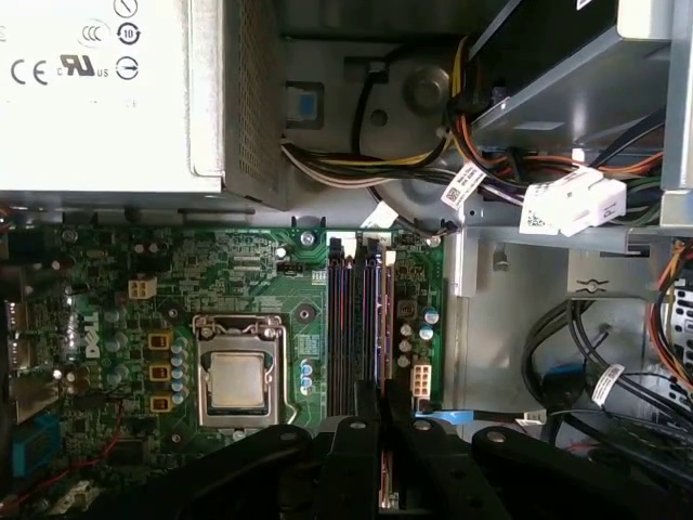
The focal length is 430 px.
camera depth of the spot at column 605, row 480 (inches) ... 3.4
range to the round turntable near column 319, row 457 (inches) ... Not in frame
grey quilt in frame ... No
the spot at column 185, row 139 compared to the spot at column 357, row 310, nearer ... spot at column 185, row 139
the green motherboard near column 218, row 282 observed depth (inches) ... 9.6
